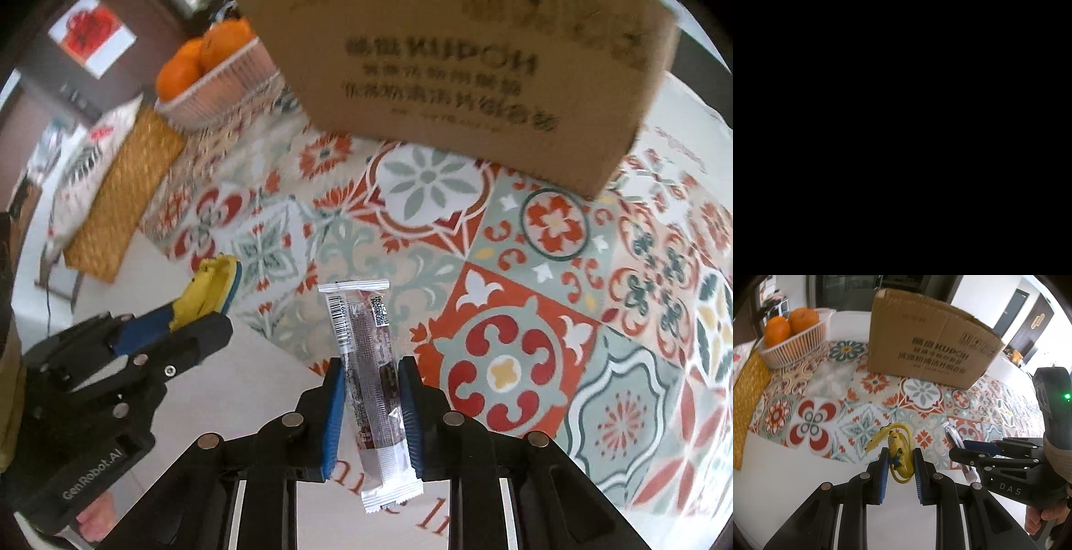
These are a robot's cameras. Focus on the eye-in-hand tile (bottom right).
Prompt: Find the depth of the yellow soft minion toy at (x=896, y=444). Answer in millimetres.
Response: Around 109 millimetres.

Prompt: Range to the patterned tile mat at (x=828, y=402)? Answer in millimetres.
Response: About 197 millimetres from the camera.

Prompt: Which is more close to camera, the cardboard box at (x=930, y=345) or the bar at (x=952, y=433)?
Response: The bar, by the look of it.

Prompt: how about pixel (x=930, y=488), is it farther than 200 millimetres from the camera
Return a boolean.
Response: false

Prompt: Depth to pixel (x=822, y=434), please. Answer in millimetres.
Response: Looks like 172 millimetres.

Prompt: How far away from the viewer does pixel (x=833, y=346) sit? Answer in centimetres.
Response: 26.6 centimetres or so.

